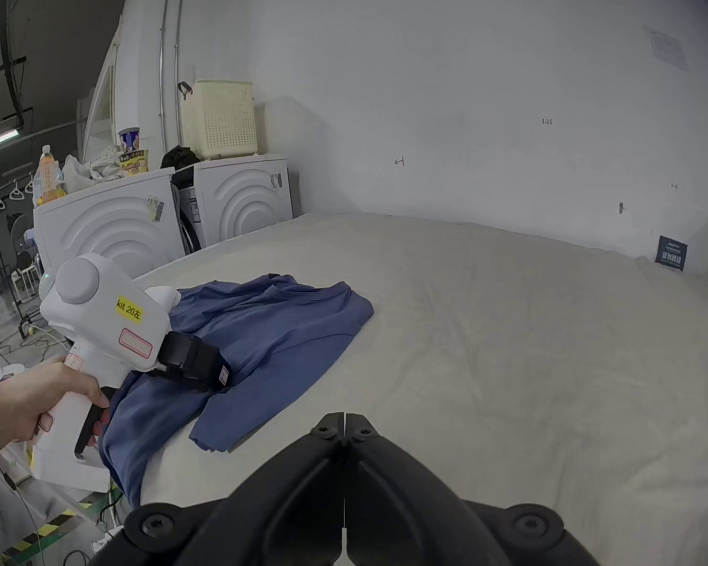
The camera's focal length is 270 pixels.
From the camera, how far is the point at <386, 265>?
a: 588 mm b: 954 mm
Answer: a
Next: depth of the point at <435, 178> minus depth of the point at <460, 398>.
a: 550 mm b: 1325 mm c: 853 mm d: 354 mm
Answer: c
what's the gap in depth from the point at <209, 291> to the point at <303, 262>
a: 145 mm b: 95 mm c: 63 mm d: 222 mm
Answer: a
Tell me the distance between the camera and the point at <157, 125>.
a: 1329 mm b: 881 mm
Answer: a
Depth to the point at <172, 152>, please.
a: 1728 mm b: 1078 mm c: 672 mm d: 419 mm
Answer: b
Kindly provide the distance between the point at <435, 178> and the point at <460, 398>.
a: 2107 mm b: 1059 mm
Answer: b
